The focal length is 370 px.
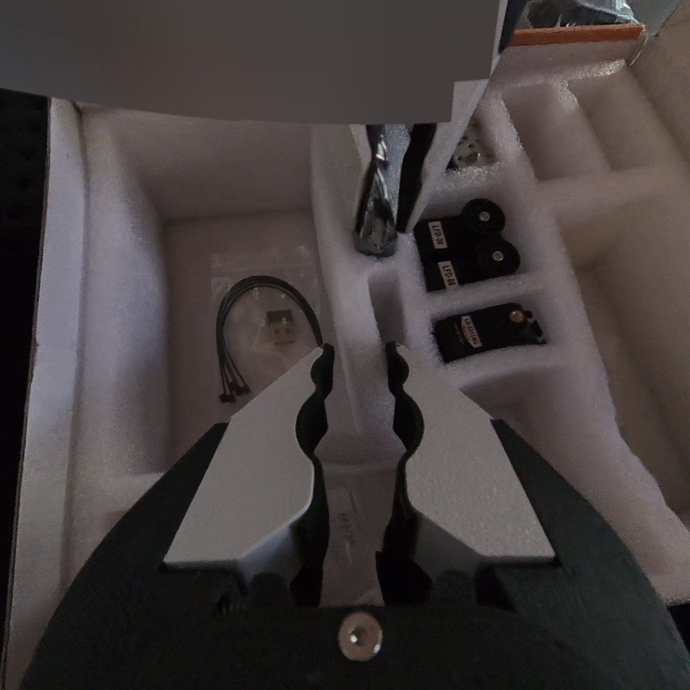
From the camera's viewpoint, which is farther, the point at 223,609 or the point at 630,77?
the point at 630,77

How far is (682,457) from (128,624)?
23.5 centimetres

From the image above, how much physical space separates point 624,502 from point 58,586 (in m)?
0.182

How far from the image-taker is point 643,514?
115 mm

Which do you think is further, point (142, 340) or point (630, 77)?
point (630, 77)

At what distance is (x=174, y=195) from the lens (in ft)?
0.724

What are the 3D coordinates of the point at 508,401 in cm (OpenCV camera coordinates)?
(7.3, 2.6, 15.6)

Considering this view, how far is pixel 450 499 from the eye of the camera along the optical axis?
0.229 ft

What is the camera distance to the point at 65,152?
165 mm

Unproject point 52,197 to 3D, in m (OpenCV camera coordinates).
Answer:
(-0.108, -0.054, 0.151)

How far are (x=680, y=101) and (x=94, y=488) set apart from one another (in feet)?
0.997

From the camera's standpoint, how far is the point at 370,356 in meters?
0.142

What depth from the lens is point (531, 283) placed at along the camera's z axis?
5.99 inches

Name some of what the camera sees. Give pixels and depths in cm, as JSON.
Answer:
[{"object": "black motors", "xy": [468, 250], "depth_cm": 17.4}, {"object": "silver bag", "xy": [376, 208], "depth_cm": 14.8}, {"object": "small dark plug", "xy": [281, 328], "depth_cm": 21.0}]

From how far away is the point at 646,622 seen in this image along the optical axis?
0.048m

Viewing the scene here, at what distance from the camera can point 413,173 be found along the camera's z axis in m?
0.143

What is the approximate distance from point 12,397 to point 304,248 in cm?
16.5
